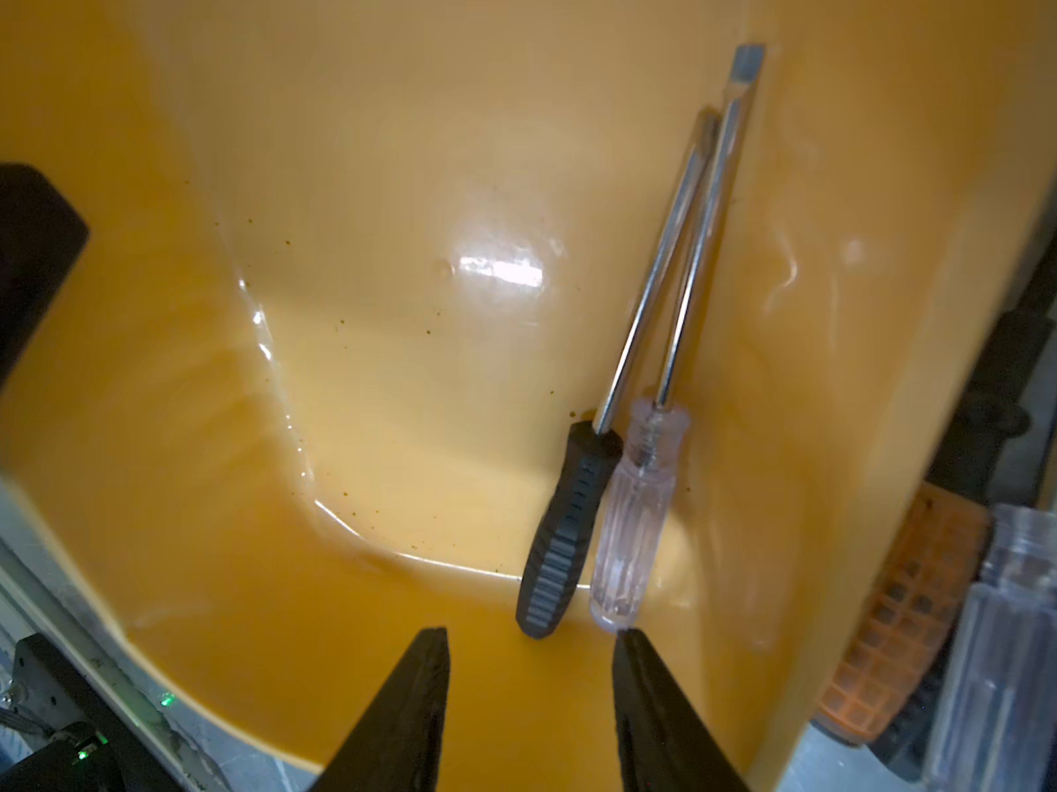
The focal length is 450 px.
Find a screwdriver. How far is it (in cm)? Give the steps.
Location: (594, 444)
Edge pixels: (531, 636), (705, 108)
Apparent size = sqrt((705 - 531)**2 + (636 - 108)**2) = 556 px
True size ~ 13.8 cm
Distance = focal length * true size / apparent size = 450 * 13.8 / 556 = 11.2 cm
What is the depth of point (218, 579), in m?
0.137
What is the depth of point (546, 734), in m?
0.127
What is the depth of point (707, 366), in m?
0.114
